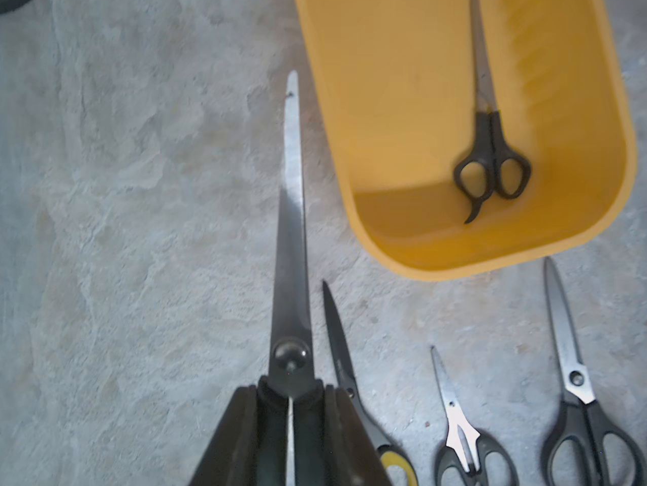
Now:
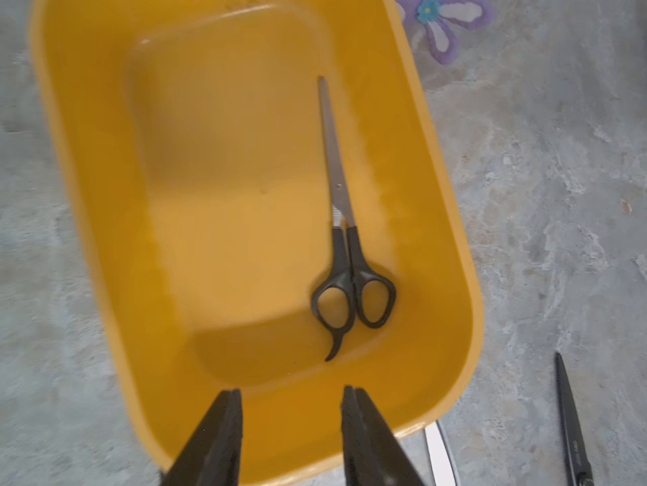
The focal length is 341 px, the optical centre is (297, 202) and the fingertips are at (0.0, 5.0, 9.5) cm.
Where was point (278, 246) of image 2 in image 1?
[428, 125]
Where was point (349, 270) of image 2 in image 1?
[490, 146]
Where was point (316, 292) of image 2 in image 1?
[459, 166]
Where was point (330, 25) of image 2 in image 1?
out of view
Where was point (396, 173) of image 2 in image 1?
[544, 59]
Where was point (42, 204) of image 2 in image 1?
[237, 83]
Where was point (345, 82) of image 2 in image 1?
out of view
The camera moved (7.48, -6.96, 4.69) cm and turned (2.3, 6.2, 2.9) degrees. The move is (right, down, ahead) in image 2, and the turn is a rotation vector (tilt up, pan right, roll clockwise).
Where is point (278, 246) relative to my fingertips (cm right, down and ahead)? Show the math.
Same point in image 1: (428, 125)
Lens distortion: small, but non-square pixels can throw off triangulation
Estimated depth ≈ 20.3 cm
Right of the camera ≈ -1.1 cm
Down from the camera ≈ 2.4 cm
Offset = (right, down, depth) - fingertips = (-1.1, 2.4, 20.3) - (0.0, 5.0, 9.5) = (-1.1, -2.6, 10.8) cm
Between the fingers? no
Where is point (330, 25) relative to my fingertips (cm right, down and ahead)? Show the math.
Same point in image 1: out of view, so can't triangulate
Estimated depth ≈ 20.8 cm
Right of the camera ≈ 2.1 cm
Down from the camera ≈ -10.1 cm
Offset = (right, down, depth) - fingertips = (2.1, -10.1, 20.8) - (0.0, 5.0, 9.5) = (2.1, -15.1, 11.3) cm
Between the fingers? no
